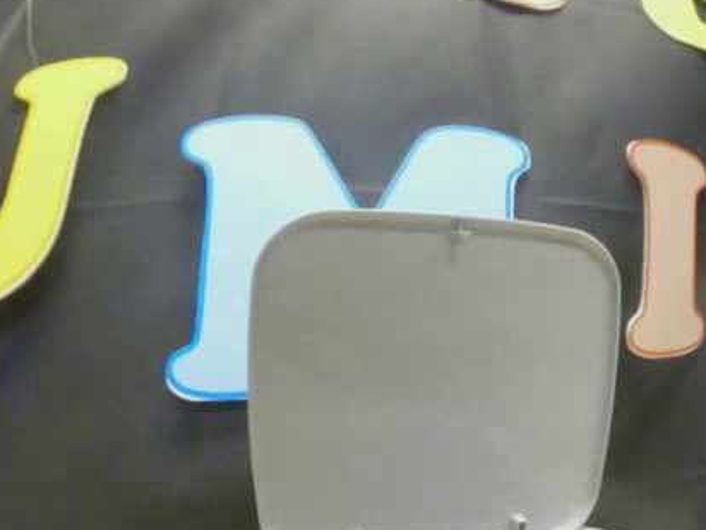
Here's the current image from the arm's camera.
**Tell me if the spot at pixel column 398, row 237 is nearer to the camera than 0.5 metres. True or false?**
True.

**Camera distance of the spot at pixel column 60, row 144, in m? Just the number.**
0.594

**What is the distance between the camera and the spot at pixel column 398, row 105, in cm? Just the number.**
70.5

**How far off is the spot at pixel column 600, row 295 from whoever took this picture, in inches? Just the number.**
13.4

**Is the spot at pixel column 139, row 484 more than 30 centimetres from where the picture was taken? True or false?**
True.

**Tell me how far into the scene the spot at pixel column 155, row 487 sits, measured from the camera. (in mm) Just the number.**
539

